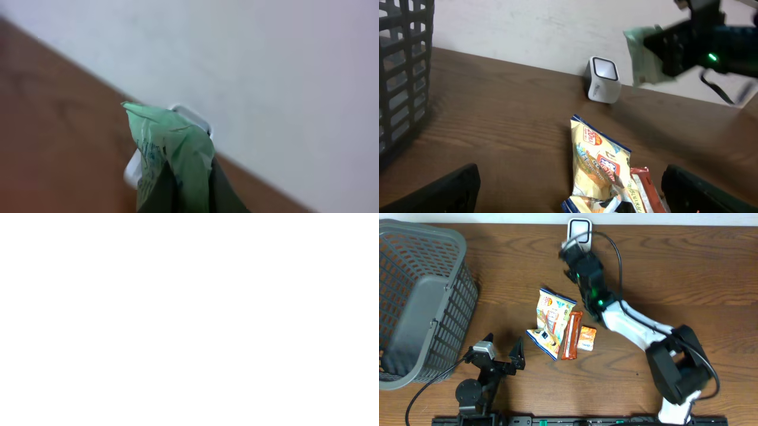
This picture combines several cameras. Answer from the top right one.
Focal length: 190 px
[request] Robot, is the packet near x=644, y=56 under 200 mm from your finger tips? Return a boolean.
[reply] false
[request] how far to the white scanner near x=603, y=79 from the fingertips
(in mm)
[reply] 422 mm
